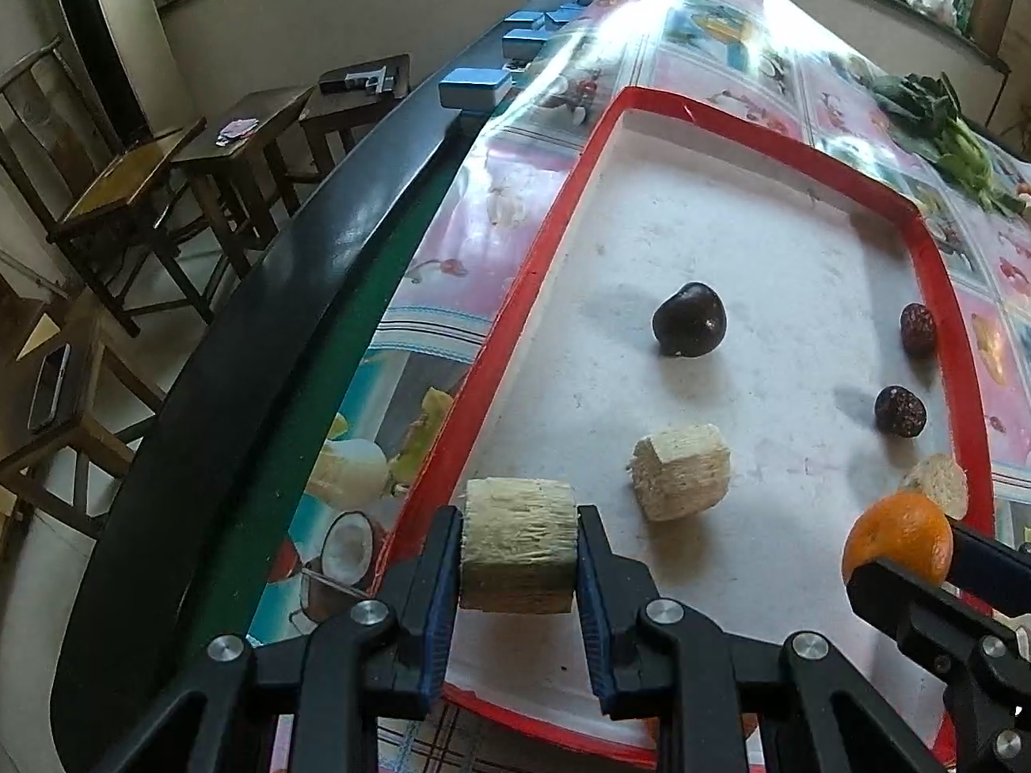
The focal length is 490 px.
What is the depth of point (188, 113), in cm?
122.7
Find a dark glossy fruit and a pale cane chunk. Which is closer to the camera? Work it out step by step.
Dark glossy fruit: at (915, 320), depth ≈ 18.1 cm
Pale cane chunk: at (519, 523), depth ≈ 10.7 cm
Compare the depths: 10.7 < 18.1
Closer: pale cane chunk
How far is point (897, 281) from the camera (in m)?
0.21
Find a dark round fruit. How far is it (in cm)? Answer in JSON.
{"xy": [690, 324], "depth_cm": 16.8}
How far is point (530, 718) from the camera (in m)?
0.11
